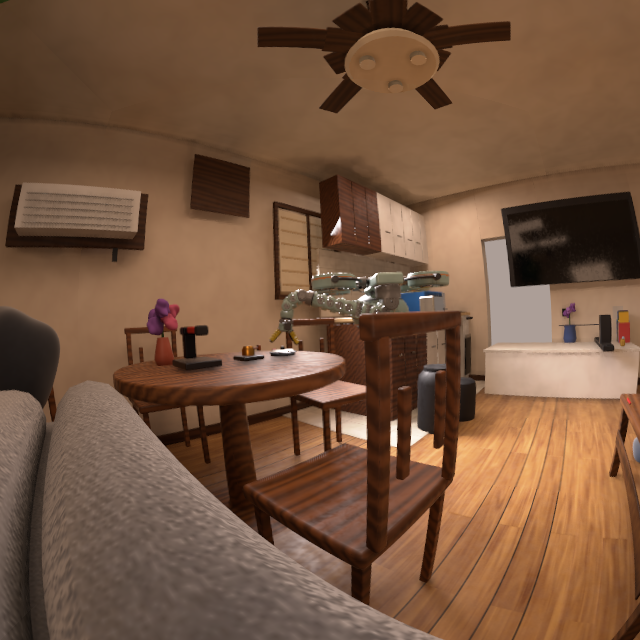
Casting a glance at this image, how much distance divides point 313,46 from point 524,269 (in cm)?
344.2

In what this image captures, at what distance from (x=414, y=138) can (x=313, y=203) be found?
56.64 inches

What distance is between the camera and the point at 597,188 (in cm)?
246.8

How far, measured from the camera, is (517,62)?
1304mm

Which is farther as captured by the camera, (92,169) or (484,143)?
(484,143)

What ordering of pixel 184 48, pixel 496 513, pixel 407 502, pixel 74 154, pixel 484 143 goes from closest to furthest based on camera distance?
pixel 407 502 → pixel 496 513 → pixel 184 48 → pixel 74 154 → pixel 484 143

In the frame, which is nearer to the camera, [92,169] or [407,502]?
[407,502]

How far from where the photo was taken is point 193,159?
8.015 feet

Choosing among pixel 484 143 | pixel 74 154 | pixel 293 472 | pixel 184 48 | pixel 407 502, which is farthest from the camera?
pixel 484 143

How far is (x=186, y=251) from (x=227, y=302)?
1.959 ft

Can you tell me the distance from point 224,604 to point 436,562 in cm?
121.0

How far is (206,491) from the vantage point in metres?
0.300

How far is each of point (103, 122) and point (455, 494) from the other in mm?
3642

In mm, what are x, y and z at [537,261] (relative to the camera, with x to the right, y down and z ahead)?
(2672, -719, 3091)

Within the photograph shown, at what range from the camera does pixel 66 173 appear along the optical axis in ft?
5.367

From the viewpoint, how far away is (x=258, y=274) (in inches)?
116.78

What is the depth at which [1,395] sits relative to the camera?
1.383ft

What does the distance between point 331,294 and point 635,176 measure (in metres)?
4.106

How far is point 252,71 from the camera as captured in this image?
161.7cm

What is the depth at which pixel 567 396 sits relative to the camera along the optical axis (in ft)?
7.940

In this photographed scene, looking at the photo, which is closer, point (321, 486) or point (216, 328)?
point (321, 486)

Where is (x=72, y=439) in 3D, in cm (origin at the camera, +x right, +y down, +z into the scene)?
(-34.7, 16.8, 31.1)

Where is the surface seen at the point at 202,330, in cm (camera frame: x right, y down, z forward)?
(-45.1, 4.0, 112.6)
